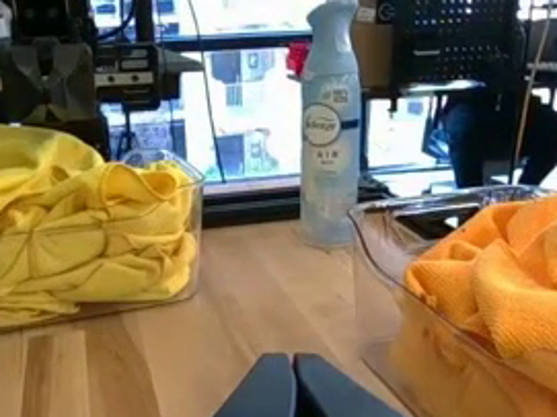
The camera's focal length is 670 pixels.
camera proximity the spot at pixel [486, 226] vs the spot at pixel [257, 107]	spot at pixel [486, 226]
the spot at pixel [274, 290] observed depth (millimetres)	606
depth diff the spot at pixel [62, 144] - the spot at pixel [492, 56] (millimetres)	-2238
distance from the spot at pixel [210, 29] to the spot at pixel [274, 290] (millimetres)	2883
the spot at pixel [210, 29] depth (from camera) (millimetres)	3313
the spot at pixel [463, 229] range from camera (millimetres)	482
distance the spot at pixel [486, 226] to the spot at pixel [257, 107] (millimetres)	2964
